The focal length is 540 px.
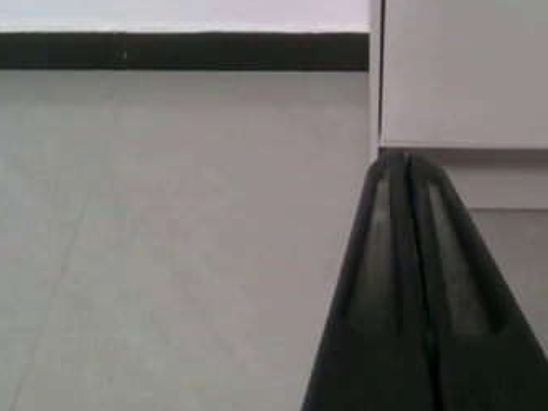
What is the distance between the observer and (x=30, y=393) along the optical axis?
25.39 inches

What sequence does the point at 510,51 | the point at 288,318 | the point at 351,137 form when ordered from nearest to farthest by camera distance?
the point at 510,51
the point at 288,318
the point at 351,137

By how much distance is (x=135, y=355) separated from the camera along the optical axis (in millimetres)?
652

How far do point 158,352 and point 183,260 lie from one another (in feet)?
0.392

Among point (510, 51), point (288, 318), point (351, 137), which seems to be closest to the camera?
point (510, 51)

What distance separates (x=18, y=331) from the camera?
2.263 feet

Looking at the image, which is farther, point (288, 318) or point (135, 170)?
point (135, 170)

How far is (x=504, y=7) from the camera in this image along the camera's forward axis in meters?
0.434

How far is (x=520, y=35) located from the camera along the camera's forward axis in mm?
454

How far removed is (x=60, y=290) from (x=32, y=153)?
24.1 cm

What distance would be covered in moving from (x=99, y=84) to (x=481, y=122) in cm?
62.0

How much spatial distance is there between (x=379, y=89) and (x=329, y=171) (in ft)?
0.806

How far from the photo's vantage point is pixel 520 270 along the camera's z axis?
2.124 feet

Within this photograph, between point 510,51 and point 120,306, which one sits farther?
point 120,306

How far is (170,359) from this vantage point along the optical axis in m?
0.644

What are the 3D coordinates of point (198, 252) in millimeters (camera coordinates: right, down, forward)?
(-95, 60, 717)

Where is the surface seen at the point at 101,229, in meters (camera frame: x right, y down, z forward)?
(-0.226, 0.031, 0.757)

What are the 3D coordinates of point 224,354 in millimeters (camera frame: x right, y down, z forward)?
(-55, 172, 639)

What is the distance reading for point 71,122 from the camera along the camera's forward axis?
0.869 m

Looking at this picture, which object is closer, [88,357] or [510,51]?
[510,51]

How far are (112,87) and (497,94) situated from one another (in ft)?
2.027

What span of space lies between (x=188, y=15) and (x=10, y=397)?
54.9cm

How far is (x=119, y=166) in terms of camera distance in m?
0.812
